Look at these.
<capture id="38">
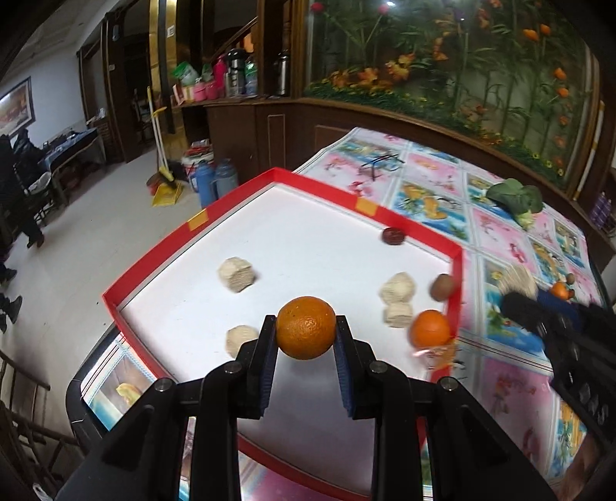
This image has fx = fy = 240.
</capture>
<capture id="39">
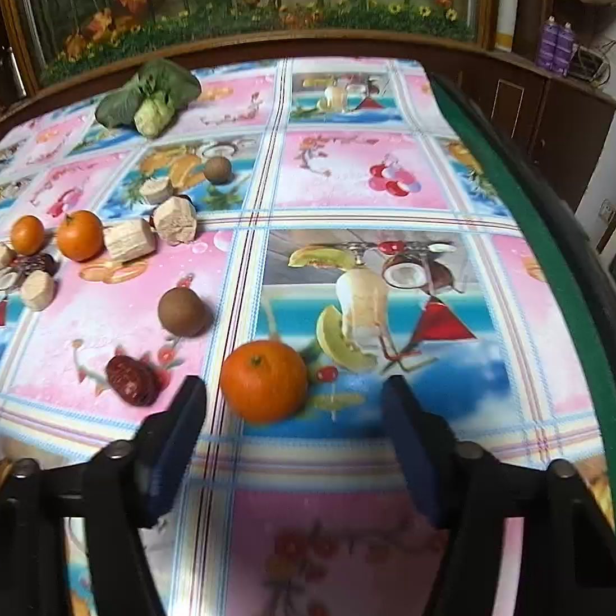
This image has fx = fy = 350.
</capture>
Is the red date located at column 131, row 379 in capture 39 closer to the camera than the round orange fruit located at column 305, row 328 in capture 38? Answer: no
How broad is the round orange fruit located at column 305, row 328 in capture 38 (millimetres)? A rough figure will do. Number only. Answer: 28
